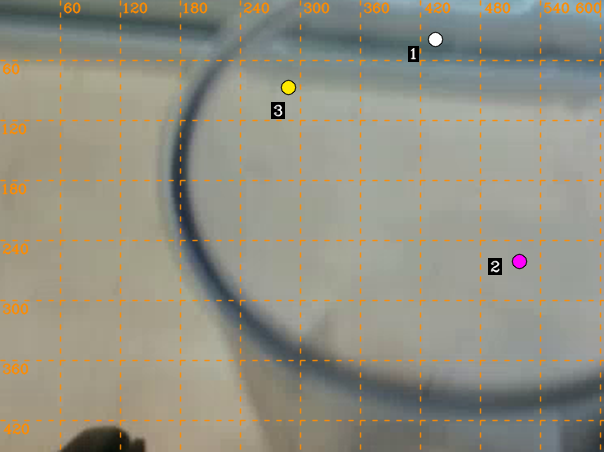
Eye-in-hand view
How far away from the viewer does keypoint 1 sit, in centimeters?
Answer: 22.9
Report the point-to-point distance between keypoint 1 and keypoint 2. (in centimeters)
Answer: 5.7
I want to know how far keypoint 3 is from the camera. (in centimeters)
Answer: 23.7
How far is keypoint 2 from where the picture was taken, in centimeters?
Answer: 20.8
